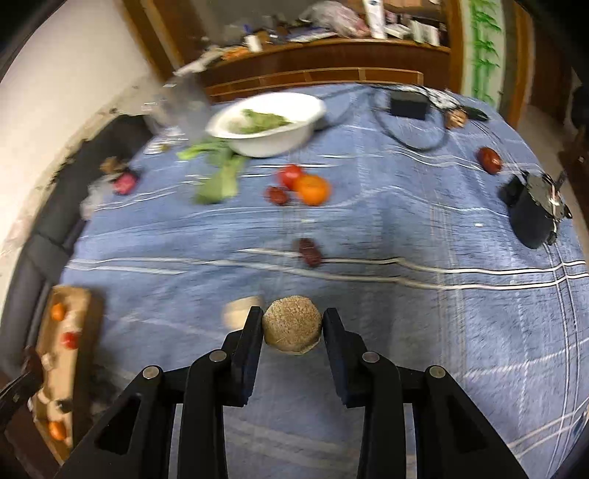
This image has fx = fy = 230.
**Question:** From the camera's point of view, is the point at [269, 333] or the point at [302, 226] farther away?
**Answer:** point at [302, 226]

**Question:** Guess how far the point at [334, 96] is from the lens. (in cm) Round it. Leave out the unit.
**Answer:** 35

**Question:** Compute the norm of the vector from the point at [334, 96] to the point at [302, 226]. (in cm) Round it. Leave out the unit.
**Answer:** 32

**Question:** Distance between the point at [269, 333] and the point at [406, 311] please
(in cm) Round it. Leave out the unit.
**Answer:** 10

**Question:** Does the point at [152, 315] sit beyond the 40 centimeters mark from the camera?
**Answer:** No.

